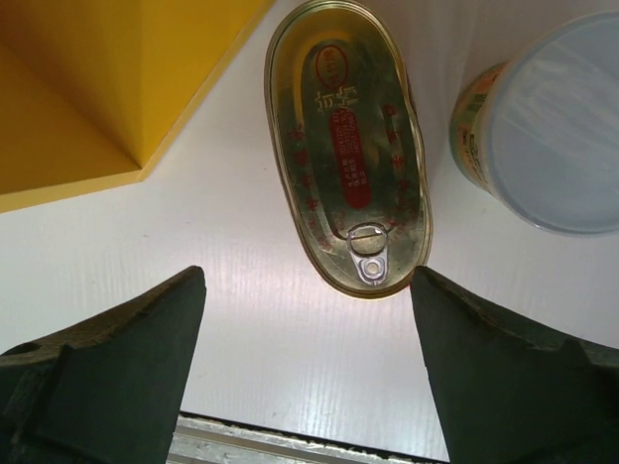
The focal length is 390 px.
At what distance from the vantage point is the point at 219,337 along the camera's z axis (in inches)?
11.06

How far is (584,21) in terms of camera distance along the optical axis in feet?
0.403

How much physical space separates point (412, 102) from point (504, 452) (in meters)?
0.146

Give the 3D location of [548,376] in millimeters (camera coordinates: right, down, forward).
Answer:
(40, 24, 65)

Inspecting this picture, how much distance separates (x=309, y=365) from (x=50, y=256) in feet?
0.691

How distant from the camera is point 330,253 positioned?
8.15 inches

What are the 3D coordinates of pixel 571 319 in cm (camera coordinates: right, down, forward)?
(15.8, 5.3, 23.0)

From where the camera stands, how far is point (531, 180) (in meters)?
0.137

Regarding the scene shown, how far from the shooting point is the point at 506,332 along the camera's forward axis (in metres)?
0.084

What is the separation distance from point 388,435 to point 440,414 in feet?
0.598

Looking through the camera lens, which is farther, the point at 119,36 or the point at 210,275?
the point at 210,275

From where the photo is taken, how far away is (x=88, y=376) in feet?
0.233

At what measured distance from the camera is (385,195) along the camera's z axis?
0.194 metres

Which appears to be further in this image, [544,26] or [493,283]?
[493,283]

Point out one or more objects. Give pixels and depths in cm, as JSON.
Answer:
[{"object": "table", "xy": [249, 230], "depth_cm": 25.5}]

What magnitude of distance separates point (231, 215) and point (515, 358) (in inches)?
8.07

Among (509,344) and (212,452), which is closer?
(509,344)

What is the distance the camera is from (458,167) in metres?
0.218
